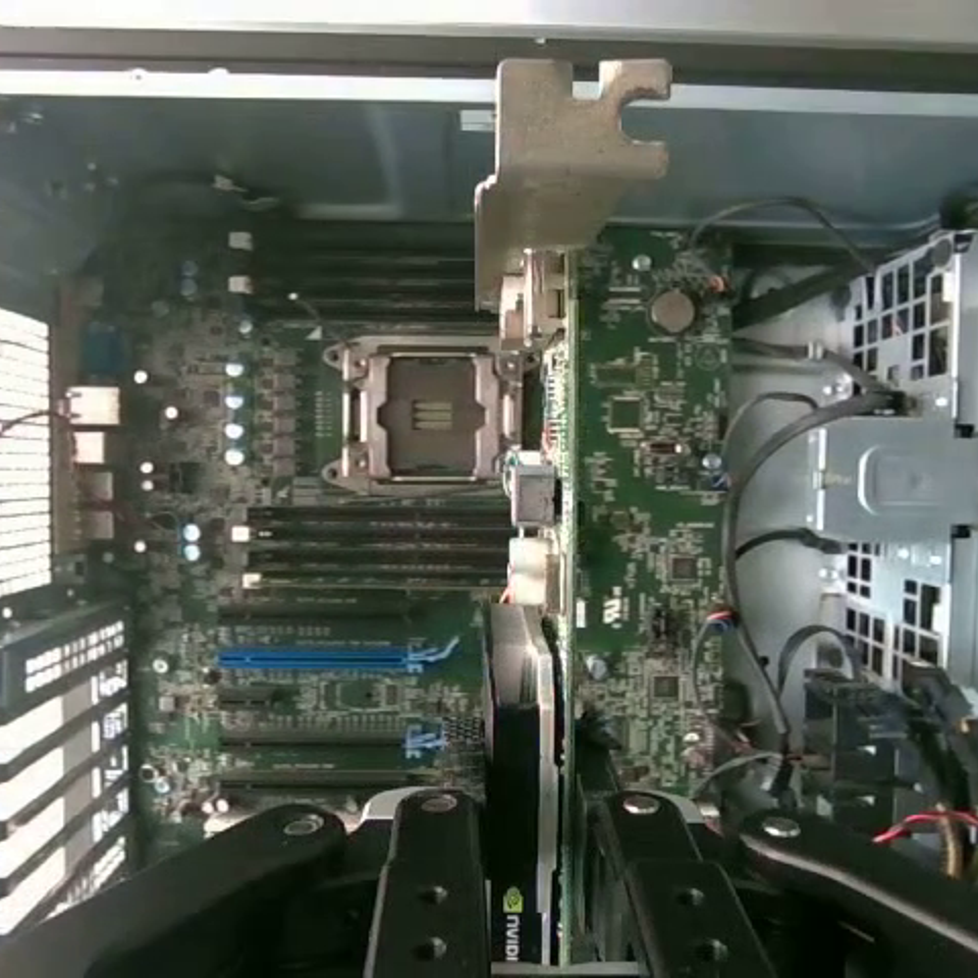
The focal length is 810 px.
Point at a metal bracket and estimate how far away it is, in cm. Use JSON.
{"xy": [895, 479], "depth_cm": 30.9}
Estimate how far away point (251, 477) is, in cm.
38.1
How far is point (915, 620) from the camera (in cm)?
33.7
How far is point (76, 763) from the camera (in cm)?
33.1
